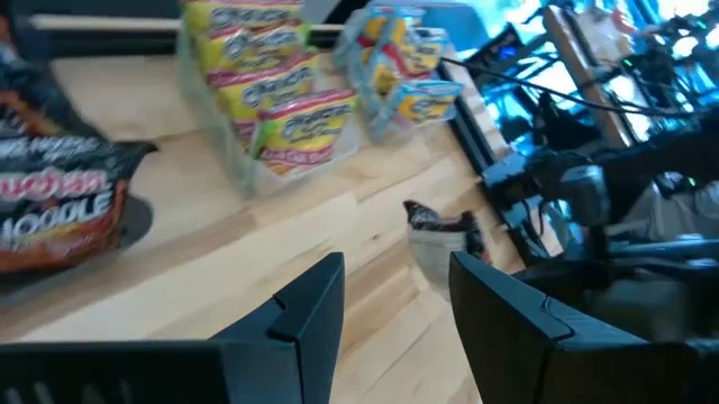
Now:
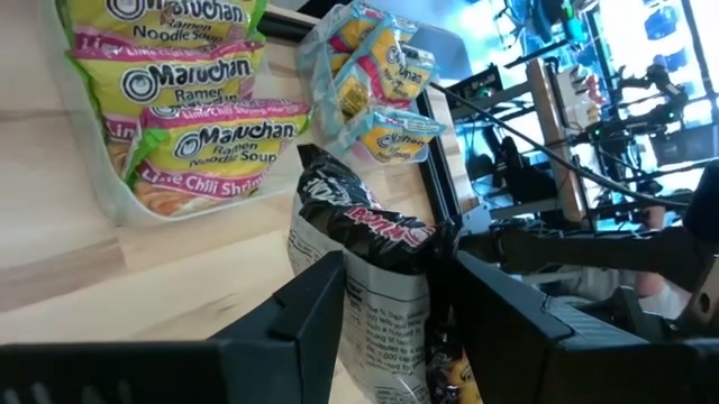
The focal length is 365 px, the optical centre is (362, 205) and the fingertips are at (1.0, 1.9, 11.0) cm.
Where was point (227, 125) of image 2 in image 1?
[308, 110]
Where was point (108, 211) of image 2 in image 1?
[240, 189]
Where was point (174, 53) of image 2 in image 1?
[265, 72]
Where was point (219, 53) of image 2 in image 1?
[291, 65]
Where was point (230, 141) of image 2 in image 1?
[311, 122]
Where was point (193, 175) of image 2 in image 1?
[291, 151]
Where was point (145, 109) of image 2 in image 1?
[259, 110]
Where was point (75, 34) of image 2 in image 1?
[207, 75]
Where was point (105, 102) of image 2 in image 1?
[235, 112]
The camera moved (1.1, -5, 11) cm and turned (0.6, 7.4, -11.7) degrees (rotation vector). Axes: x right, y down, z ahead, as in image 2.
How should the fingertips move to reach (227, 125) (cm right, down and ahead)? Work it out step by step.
In image 1: (308, 110)
Lens distortion: small
With the camera's turn undone = (308, 110) rotated by (-0.6, -7.4, 11.7) degrees = (280, 98)
Shift in x = 280 − 227 = 53 px
Pixels from centre = 280 − 362 = -82 px
Depth = (focal length × move right − pixels from centre × move ahead) ÷ shift = (365 × 1.1 − (-82) × 11) ÷ 53 = (401.5 − (-902)) ÷ 53 = 1303.5 ÷ 53 = 24.6 cm
Right of the camera = (x − centre x) × depth ÷ focal length = (227 − 362) × 24.6 ÷ 365 = -9.1 cm
Down from the camera = (y − centre y) × depth ÷ focal length = (125 − 205) × 24.6 ÷ 365 = -5.4 cm
Offset = (right, down, depth) − fingertips = (-9.1, -5.4, 24.6) − (1.0, 1.9, 11.0) = (-10.1, -7.3, 13.6) cm
Between the fingers? no
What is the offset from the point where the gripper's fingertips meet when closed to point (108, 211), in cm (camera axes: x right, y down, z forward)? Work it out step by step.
In image 1: (240, 189)
Lens distortion: small
With the camera's turn undone = (240, 189) rotated by (-0.6, -7.4, 11.7) degrees = (191, 161)
Shift in x = 191 − 108 = 83 px
Pixels from centre = 191 − 362 = -171 px
Depth = (focal length × move right − pixels from centre × move ahead) ÷ shift = (365 × 1.1 − (-171) × 11) ÷ 83 = (401.5 − (-1881)) ÷ 83 = 2282.5 ÷ 83 = 27.5 cm
Right of the camera ≈ -19.4 cm
Down from the camera ≈ 0.5 cm
Offset = (right, down, depth) − fingertips = (-19.4, 0.5, 27.5) − (1.0, 1.9, 11.0) = (-20.4, -1.4, 16.5) cm
Between the fingers? no
